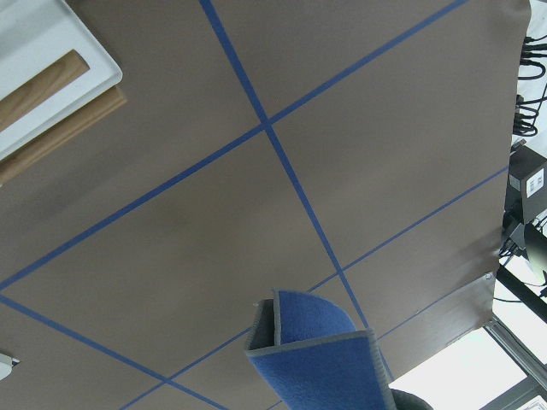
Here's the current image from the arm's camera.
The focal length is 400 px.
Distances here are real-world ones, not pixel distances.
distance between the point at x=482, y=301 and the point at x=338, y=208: 85.7 centimetres
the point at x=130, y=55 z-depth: 38.2 centimetres
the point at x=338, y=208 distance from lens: 66.1 centimetres
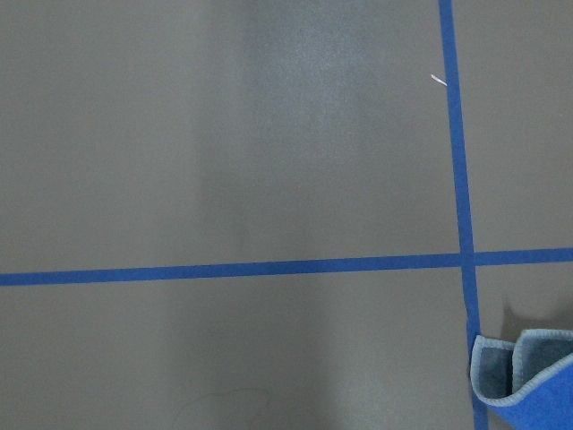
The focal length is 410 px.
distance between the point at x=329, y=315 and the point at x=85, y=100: 26.9 centimetres
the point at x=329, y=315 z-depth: 31.4 centimetres
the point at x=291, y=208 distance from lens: 32.6 centimetres
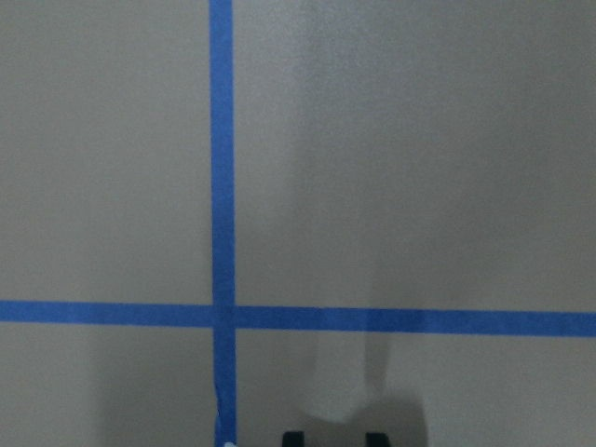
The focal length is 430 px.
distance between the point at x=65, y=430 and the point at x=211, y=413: 7.2 centimetres
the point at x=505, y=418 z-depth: 17.6 centimetres
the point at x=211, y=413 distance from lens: 19.0 centimetres
